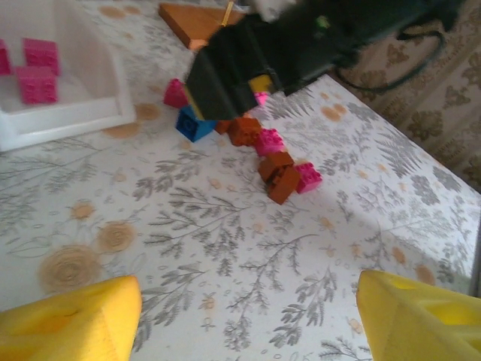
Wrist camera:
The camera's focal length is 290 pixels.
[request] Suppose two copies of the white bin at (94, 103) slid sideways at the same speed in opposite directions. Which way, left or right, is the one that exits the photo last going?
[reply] right
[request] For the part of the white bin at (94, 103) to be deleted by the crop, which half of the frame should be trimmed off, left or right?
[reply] left
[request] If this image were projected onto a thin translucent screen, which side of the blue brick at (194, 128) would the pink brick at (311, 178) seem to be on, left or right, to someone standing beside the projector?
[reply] right
